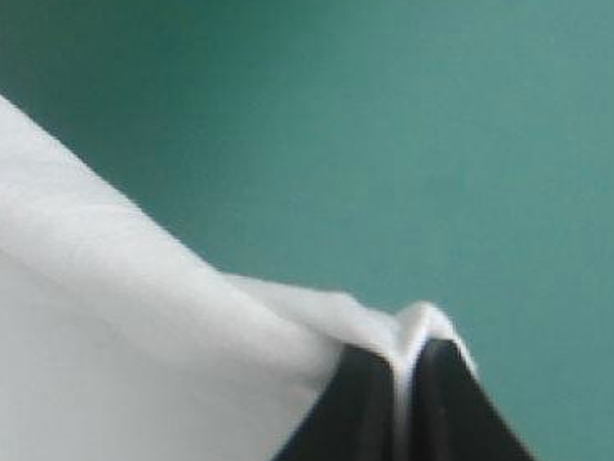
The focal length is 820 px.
Checking: how far is point 584,300 from my camera right now (centimeters)? Round it. Digits only.
=> 33
Camera-wise, point 366,277 or point 350,446, which is closer?
=> point 350,446
Can you tell how far point 536,273 is from the camera (centimeters)? Round it. Digits only.
=> 33
